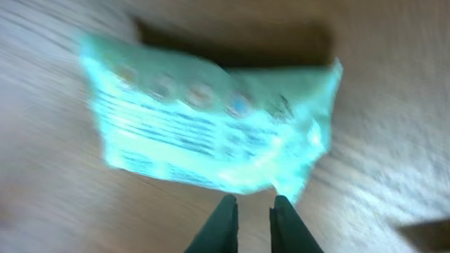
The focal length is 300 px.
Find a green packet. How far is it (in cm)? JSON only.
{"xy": [210, 124], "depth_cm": 13.0}
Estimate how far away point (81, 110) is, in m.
0.194
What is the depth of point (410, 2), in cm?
12.0
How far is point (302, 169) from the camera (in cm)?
14.6
